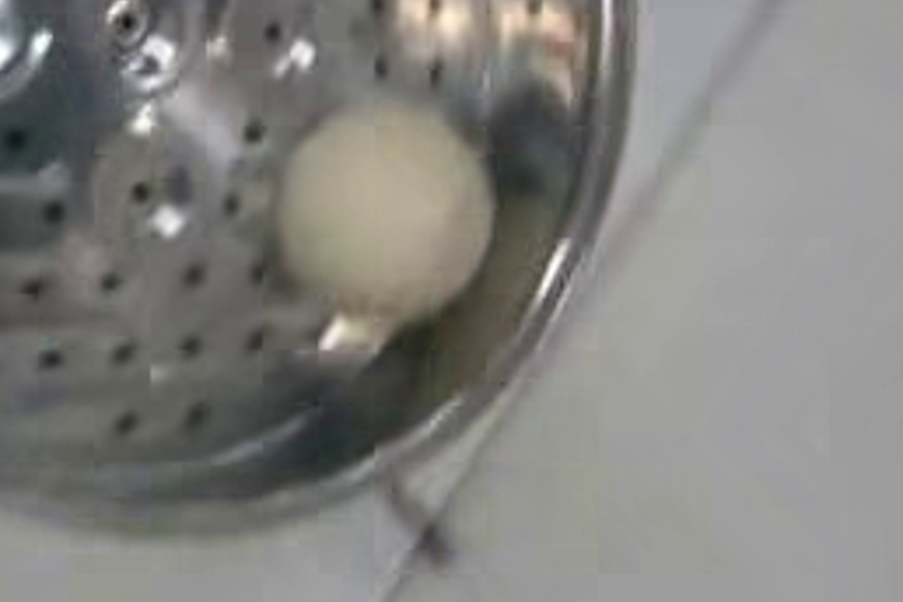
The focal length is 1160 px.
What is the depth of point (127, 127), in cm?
36.4
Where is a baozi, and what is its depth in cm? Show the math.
Location: (383, 208)
Endpoints: (337, 309), (435, 112)
Span in pixels = √((435 - 337)² + (309 - 112)²) = 220 px
True span ≈ 7.4 cm
Depth = focal length × true span / span in pixels = 1160 × 7.4 / 220 = 39.0 cm
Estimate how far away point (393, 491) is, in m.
0.613
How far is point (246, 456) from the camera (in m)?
0.380
